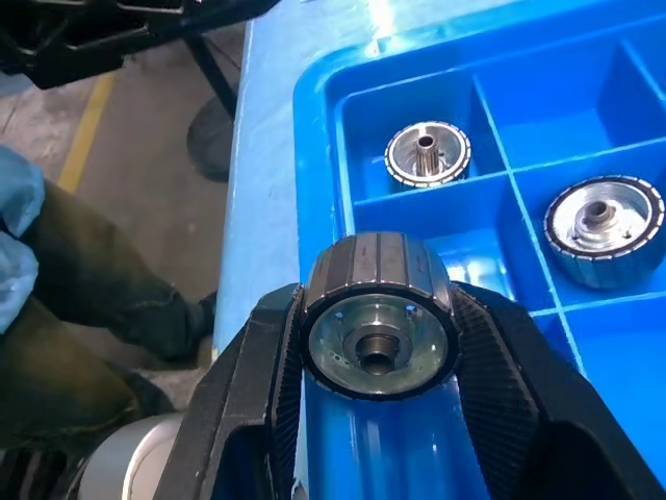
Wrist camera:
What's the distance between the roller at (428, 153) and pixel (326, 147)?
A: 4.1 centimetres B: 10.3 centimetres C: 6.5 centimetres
A
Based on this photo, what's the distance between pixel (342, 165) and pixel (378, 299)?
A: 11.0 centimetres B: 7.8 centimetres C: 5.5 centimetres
B
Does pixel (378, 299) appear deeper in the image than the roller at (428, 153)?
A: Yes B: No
B
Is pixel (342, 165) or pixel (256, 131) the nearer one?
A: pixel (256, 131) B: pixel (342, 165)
B
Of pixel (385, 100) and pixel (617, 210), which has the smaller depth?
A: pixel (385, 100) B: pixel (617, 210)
B
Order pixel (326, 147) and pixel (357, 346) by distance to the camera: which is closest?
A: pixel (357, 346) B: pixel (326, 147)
A
